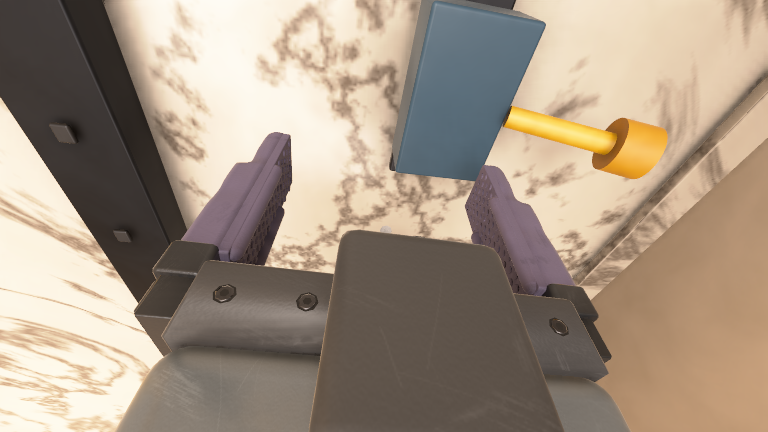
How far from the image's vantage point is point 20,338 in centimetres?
38.0

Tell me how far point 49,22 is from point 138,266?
0.612 feet

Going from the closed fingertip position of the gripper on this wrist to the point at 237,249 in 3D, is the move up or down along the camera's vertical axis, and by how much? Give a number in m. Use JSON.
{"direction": "down", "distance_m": 0.032}

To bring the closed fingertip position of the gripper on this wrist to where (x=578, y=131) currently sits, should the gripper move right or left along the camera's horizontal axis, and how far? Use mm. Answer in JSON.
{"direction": "right", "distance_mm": 101}

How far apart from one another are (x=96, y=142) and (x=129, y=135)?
1.8 centimetres

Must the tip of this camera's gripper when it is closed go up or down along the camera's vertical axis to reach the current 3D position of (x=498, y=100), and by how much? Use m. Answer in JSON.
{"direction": "up", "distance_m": 0.039}

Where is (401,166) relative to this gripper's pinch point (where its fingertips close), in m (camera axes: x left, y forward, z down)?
(-0.010, 0.029, -0.008)

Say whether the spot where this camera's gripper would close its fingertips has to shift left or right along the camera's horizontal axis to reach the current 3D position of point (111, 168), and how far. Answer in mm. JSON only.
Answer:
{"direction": "left", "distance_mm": 177}

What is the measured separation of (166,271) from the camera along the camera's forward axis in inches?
3.03

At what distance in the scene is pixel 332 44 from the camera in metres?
0.179

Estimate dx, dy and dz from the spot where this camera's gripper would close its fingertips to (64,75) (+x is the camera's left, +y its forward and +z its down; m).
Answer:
(0.168, 0.001, -0.051)

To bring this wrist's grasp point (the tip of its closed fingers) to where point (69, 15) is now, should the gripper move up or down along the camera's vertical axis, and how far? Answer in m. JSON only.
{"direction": "up", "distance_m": 0.072}

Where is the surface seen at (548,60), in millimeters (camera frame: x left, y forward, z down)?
(-104, 191, -99)

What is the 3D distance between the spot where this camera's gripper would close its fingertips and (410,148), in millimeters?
31

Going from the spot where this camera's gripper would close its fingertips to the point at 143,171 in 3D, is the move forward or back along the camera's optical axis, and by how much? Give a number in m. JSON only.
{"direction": "forward", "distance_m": 0.047}

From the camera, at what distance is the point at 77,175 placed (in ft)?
0.649

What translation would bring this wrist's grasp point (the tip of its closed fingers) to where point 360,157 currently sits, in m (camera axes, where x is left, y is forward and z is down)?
(0.019, 0.074, -0.023)

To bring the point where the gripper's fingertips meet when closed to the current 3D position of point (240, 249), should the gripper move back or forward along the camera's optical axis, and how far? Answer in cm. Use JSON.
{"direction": "back", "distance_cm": 6.7}

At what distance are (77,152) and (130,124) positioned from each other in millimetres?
37

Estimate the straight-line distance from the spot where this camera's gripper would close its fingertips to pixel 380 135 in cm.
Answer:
7.3
